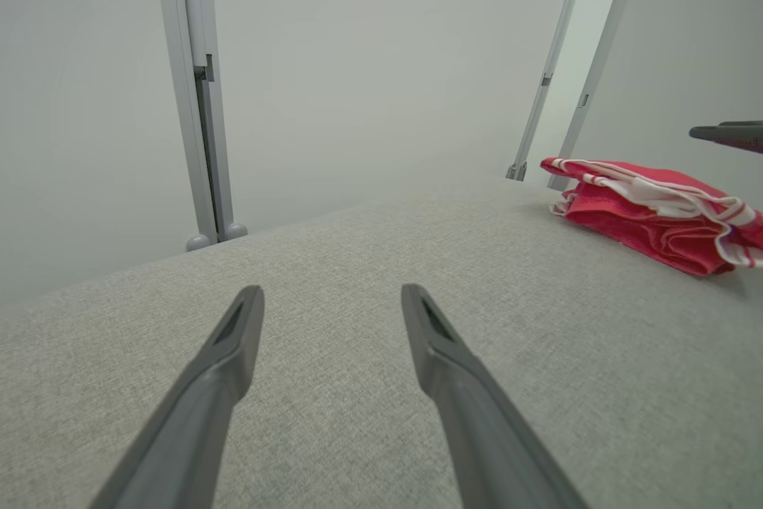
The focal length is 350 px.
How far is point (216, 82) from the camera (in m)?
0.497
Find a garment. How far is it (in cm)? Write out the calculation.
Location: (659, 211)
Opposite edges: (648, 255), (684, 174)
Size in pixels = √((684 − 648)² + (255 − 174)²) = 89 px
Physical size ≈ 7.9 cm
Depth = focal length × physical size / size in pixels = 350 × 7.9 / 89 = 31.1 cm
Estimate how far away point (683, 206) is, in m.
0.287
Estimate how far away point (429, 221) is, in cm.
36.0
